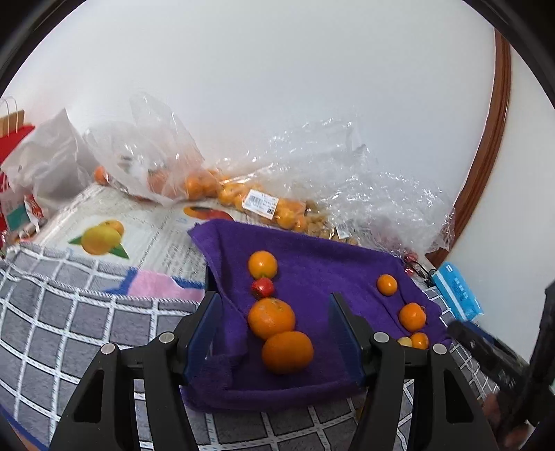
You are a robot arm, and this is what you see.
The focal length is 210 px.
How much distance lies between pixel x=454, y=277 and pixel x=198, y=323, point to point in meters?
0.510
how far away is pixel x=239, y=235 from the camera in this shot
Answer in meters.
0.261
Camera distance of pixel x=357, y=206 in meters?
0.377
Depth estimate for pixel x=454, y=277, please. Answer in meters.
0.345
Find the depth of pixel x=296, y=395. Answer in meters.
0.116
